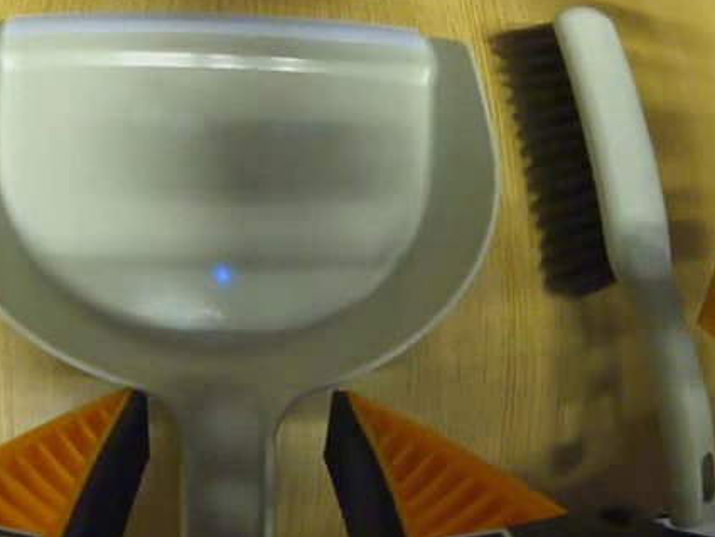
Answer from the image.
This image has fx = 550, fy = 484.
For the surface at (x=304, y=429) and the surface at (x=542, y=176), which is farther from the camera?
The surface at (x=542, y=176)
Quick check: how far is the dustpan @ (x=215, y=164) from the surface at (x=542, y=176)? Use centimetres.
Around 12.5cm
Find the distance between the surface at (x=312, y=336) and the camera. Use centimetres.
Around 16.1cm
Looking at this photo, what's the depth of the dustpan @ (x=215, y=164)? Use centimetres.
Around 15.9cm
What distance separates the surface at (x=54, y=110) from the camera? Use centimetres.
Around 14.1cm
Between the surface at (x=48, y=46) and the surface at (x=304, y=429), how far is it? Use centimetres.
Around 16.4cm
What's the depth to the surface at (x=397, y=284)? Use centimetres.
Around 16.9cm
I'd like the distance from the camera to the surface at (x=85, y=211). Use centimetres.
Around 14.7cm
